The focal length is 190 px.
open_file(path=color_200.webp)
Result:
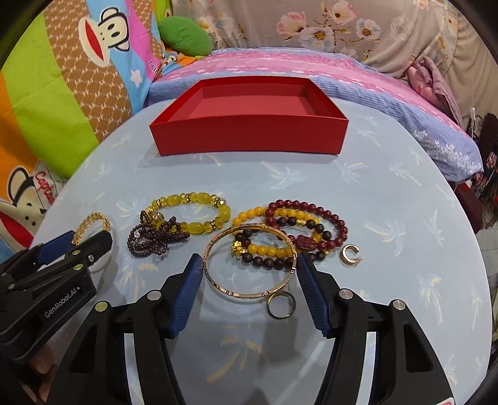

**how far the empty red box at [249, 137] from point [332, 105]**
13.0 cm.

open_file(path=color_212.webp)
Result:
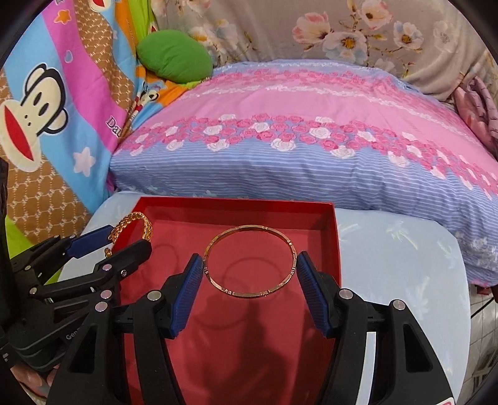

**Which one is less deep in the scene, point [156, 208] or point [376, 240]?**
Point [376, 240].

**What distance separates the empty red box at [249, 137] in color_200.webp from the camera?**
21.2 cm.

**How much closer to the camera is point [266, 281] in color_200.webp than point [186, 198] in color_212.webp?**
9.0 cm.

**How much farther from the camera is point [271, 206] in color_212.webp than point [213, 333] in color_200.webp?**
9.9 cm.

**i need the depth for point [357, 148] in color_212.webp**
25.3 cm.

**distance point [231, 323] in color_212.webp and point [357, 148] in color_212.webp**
28.8 cm.

